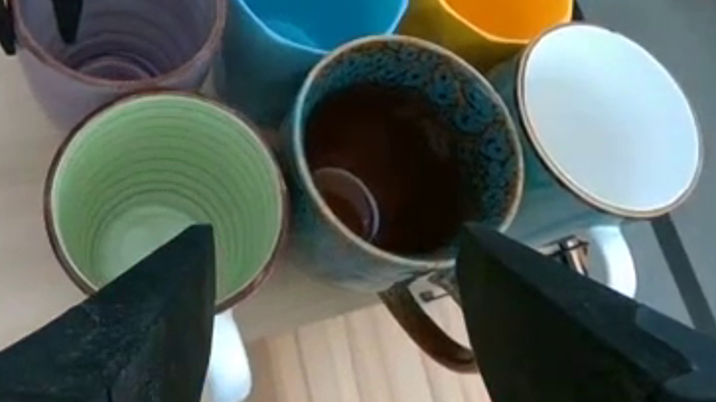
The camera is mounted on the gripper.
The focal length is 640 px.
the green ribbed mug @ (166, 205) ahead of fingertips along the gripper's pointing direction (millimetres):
138
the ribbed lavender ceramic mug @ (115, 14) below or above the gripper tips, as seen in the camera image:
above
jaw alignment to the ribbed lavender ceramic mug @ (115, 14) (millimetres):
left by 94 and up by 1
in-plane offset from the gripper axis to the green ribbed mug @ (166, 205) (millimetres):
left by 58 and down by 61
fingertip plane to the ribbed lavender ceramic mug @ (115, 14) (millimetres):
224
